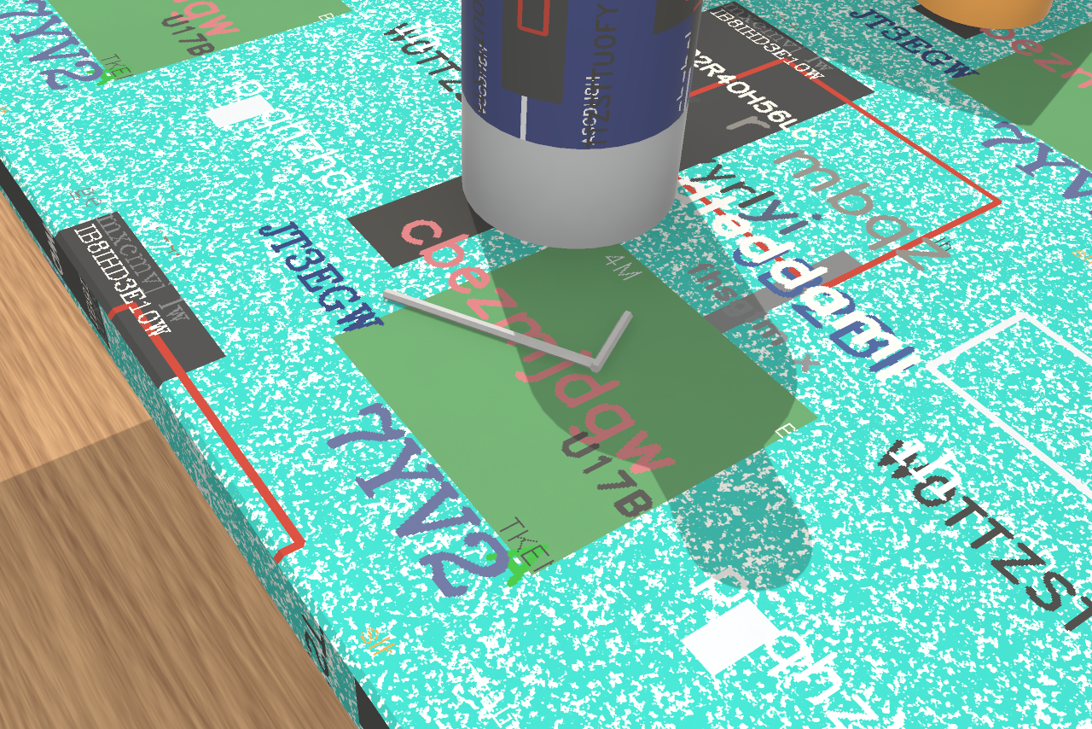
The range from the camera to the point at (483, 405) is 37.8cm.
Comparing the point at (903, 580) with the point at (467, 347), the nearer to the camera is the point at (903, 580).
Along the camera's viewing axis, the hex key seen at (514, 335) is 39.6cm out.
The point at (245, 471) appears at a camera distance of 35.6cm.
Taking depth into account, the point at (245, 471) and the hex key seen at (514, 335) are 9.2cm apart.
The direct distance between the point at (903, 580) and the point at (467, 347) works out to 14.5cm.
